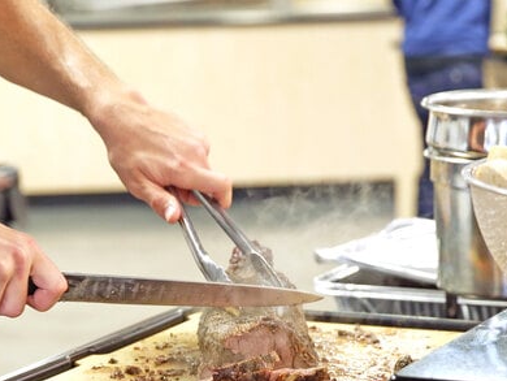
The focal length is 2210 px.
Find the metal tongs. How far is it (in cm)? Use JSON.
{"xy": [234, 236], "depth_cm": 243.3}
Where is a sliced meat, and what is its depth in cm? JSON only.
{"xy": [258, 354], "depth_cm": 228.9}
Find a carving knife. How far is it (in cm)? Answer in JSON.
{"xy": [155, 290], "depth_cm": 220.5}
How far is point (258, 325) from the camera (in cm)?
230.0
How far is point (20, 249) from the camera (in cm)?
215.7
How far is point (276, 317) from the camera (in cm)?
231.3
